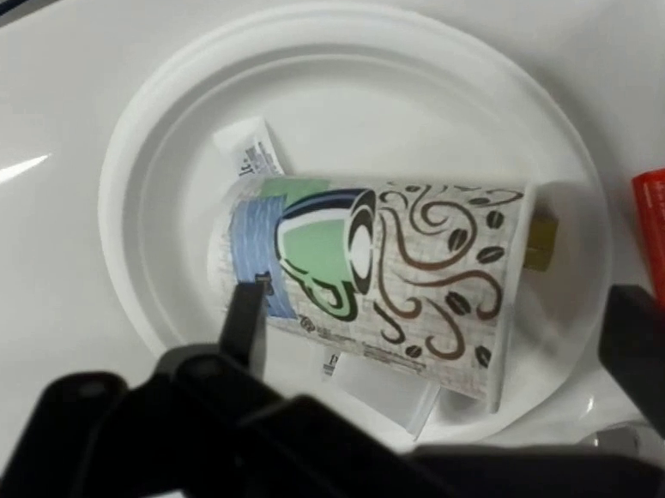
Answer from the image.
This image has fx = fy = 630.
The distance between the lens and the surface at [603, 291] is 0.259m.
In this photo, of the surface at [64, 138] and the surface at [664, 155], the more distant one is the surface at [64, 138].
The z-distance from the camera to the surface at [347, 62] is 0.245m.
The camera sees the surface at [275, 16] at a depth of 0.241m.
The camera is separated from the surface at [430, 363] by 0.215m.
